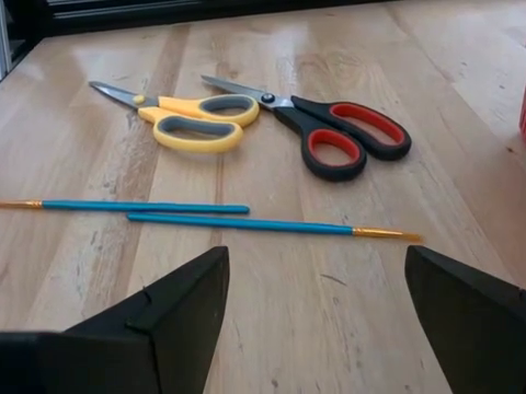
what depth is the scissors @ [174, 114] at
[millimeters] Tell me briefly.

268 mm.

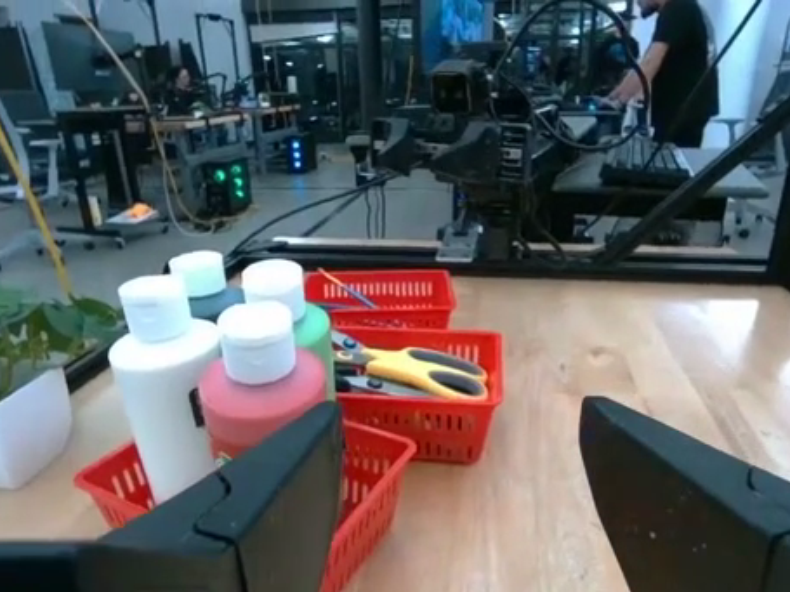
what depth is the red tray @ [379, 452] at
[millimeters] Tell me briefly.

326 mm.

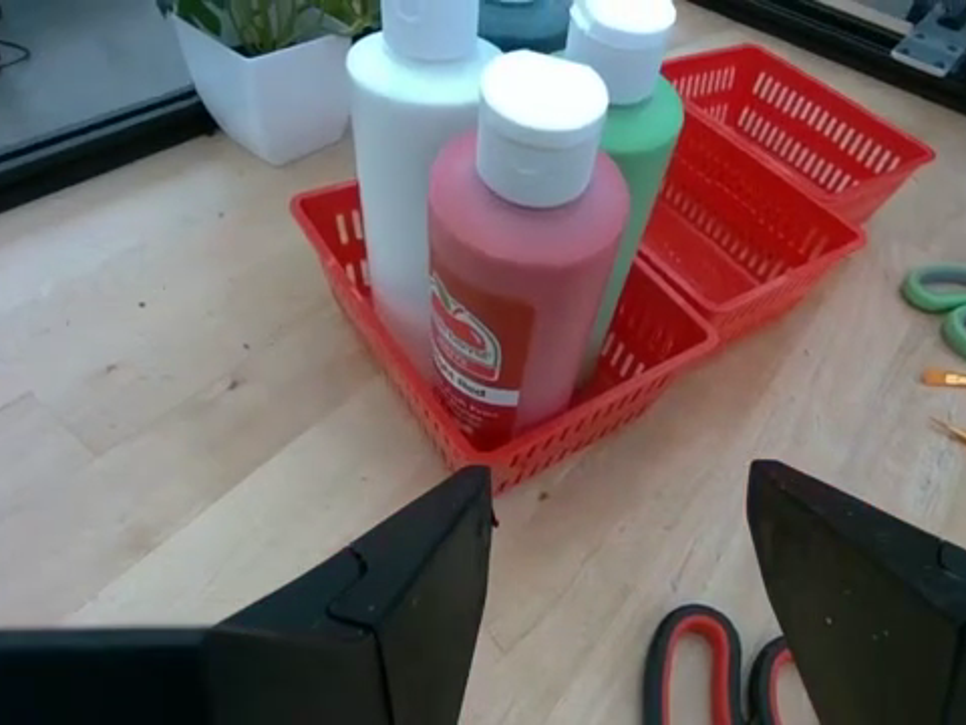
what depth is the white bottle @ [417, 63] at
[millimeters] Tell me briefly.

182 mm.

